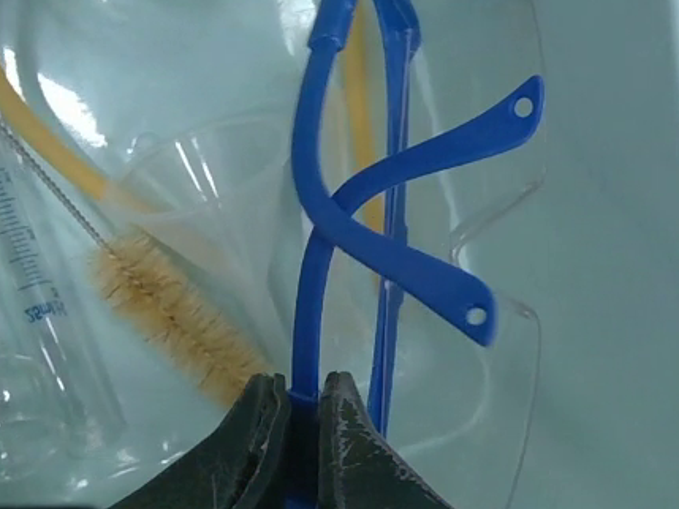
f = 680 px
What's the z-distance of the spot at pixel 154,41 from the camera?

Approx. 0.232 m

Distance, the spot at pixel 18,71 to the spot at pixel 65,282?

Approx. 0.071 m

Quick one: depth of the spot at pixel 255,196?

Approx. 0.249 m

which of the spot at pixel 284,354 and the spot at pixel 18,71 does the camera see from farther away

The spot at pixel 284,354

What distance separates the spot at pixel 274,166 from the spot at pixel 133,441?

Approx. 0.115 m

